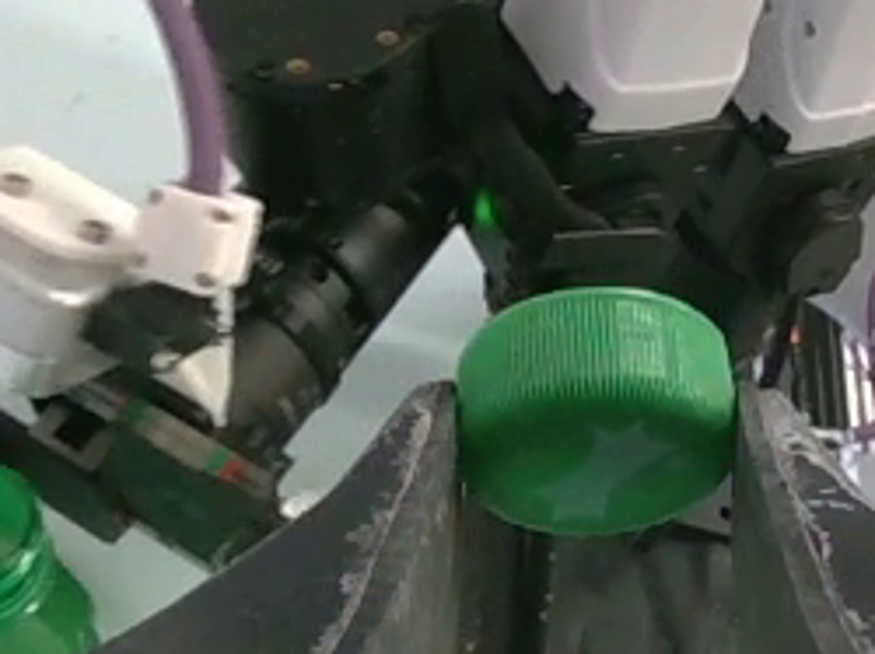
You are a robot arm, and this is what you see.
**What depth does the camera see the green cap at?
1. 76 millimetres
2. 132 millimetres**
2

**Let's figure out how wide the green cap is.
1. 27 millimetres
2. 56 millimetres**
1

